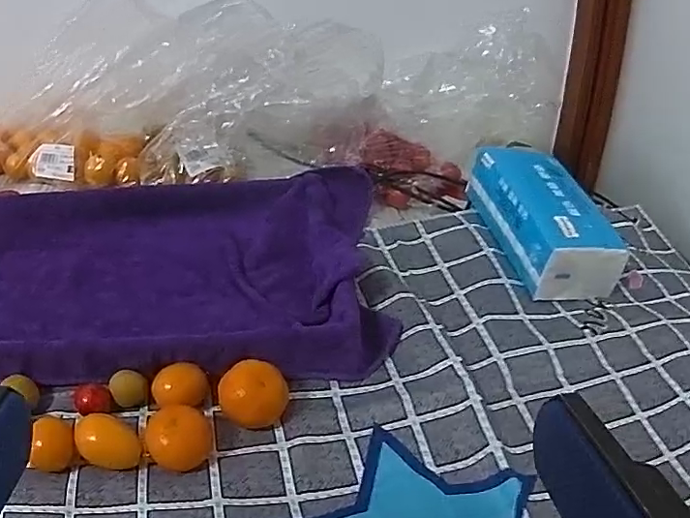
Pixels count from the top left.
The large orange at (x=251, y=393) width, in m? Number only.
0.043
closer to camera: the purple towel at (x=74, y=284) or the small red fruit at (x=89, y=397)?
small red fruit
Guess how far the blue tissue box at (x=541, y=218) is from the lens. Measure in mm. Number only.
452
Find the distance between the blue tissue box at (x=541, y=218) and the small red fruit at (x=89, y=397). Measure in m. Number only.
0.365
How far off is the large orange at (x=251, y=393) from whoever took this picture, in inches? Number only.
13.7
